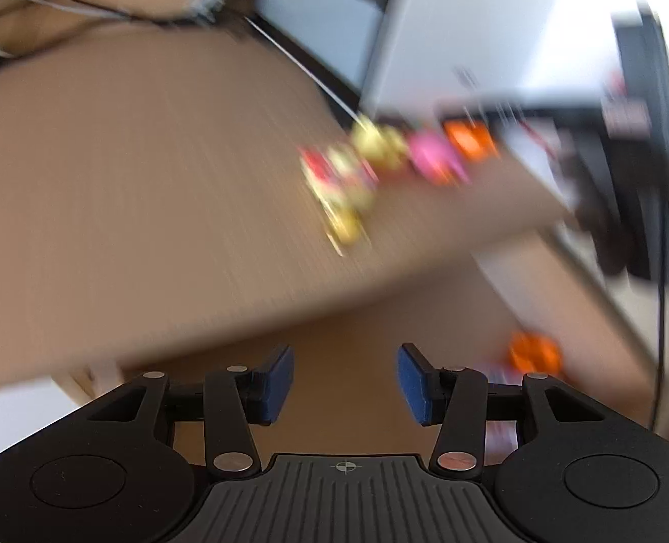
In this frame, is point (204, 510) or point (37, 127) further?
point (37, 127)

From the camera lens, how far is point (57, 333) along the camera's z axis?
176 millimetres

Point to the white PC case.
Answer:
(470, 26)

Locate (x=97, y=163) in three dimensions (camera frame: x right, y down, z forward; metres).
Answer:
(-0.202, -0.091, 0.268)

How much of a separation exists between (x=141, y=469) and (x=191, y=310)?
6.45 inches

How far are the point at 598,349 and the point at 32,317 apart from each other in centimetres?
46.0

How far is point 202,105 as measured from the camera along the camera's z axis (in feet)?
1.161

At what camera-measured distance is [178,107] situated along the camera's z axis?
1.134 ft

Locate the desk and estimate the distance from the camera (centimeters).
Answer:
(115,188), 25.5 centimeters

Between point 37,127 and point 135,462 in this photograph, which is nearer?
point 135,462

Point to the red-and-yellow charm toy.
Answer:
(338, 184)

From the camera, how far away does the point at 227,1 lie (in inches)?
18.22

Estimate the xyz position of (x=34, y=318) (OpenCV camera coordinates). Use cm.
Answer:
(-18.2, 3.0, 17.5)

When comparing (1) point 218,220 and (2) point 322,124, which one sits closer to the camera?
(1) point 218,220

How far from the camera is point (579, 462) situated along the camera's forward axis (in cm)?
5.4

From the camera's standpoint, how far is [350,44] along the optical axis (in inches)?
11.01

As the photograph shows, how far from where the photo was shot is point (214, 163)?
29.6 centimetres

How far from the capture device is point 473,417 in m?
0.075

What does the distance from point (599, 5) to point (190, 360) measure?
19.76 inches

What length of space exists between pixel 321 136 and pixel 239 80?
0.152 metres
